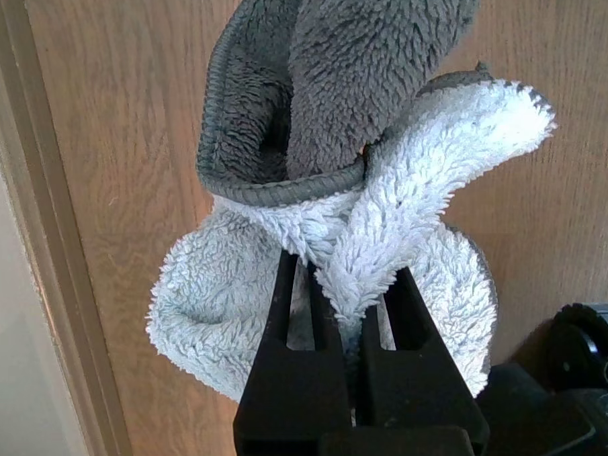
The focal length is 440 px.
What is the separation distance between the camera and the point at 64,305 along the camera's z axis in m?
0.49

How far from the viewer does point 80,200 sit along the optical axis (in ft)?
1.60

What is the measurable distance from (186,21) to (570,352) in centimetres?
53.0

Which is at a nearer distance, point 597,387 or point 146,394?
point 597,387

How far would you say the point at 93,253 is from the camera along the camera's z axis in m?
0.52

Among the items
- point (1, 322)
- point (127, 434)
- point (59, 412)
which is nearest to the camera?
point (1, 322)

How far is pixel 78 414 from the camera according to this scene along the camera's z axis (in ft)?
1.76

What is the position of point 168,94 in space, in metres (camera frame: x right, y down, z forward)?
(-0.137, -0.135, 0.443)

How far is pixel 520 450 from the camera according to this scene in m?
0.35

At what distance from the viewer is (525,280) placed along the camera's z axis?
0.52m

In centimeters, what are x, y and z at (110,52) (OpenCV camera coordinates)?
(-19.0, -17.2, 42.7)

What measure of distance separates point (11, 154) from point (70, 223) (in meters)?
0.10

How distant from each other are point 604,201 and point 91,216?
1.892 feet

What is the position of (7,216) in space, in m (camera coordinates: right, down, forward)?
(-0.286, -0.011, 0.414)

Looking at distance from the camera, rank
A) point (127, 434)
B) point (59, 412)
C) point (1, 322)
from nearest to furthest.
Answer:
point (1, 322)
point (59, 412)
point (127, 434)

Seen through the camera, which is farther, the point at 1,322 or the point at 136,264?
the point at 136,264

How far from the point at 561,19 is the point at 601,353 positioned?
331mm

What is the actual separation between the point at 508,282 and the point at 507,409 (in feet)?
0.56

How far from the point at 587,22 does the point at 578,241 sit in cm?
23.1

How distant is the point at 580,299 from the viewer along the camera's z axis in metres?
0.53

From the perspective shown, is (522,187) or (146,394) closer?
(522,187)

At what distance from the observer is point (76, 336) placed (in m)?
0.52

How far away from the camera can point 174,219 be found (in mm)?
498
